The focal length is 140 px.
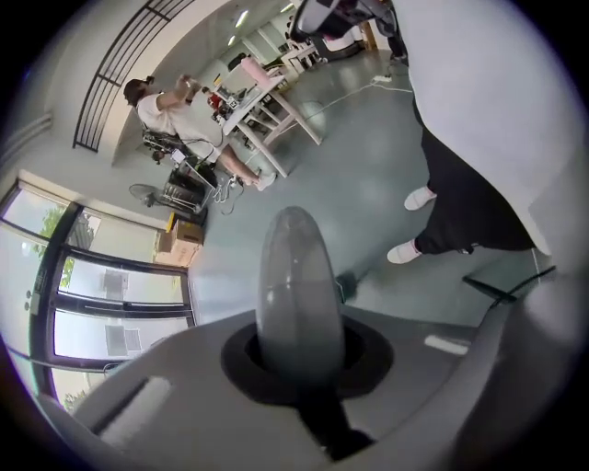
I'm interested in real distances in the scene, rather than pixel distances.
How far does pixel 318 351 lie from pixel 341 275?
90.4cm

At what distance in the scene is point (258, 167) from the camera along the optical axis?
5.622 ft

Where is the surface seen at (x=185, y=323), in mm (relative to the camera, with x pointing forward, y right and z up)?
(1662, -1797, -1430)

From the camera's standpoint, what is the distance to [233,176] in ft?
6.693

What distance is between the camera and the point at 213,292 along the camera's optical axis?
5.422 ft

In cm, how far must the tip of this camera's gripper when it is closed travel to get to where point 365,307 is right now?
88.3

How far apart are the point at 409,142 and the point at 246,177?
1538 mm

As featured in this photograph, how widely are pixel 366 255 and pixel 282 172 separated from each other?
3.531 ft

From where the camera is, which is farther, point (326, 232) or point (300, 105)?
point (300, 105)

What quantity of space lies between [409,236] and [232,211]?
193.0 centimetres

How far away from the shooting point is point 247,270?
137.6 centimetres

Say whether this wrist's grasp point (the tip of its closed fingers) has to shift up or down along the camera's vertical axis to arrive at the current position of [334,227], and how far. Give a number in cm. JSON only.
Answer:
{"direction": "up", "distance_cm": 10.7}

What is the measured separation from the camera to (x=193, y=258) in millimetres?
2188

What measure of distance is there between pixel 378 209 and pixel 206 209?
272.0 cm

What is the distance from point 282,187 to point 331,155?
1.881ft

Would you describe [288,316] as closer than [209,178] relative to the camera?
Yes

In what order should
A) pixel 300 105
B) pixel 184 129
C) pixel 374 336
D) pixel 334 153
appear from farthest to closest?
pixel 300 105 → pixel 334 153 → pixel 184 129 → pixel 374 336

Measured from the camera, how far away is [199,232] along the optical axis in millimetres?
2170

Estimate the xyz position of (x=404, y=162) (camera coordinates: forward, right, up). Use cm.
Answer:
(81.2, 79.7, 54.0)

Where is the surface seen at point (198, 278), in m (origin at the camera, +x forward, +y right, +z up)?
(1.960, -1.621, -0.715)

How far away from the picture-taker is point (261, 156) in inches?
69.60

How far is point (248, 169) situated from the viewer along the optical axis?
131.0 centimetres

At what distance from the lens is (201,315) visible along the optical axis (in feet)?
5.680

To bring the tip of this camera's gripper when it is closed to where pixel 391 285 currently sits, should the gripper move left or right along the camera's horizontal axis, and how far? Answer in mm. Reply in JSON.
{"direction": "right", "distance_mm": 566}

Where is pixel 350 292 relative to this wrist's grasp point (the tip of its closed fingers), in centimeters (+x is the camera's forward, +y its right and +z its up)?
(73.2, 34.0, -32.2)

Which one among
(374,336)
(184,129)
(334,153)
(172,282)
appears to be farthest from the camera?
(172,282)

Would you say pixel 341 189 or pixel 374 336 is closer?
pixel 374 336
